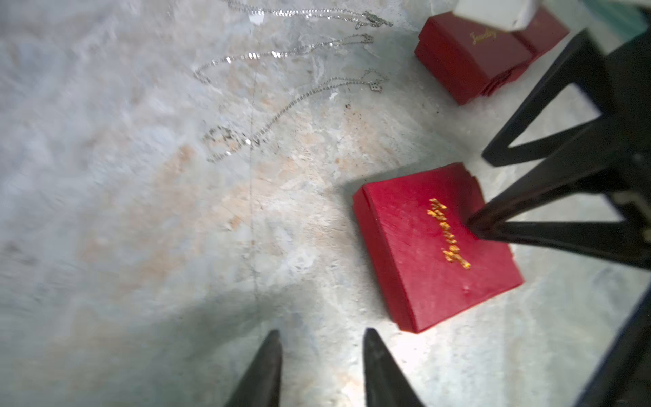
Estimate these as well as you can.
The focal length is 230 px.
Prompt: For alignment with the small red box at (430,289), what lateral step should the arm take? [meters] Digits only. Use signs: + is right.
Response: 0.063

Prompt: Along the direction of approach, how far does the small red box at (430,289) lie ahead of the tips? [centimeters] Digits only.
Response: 3.5

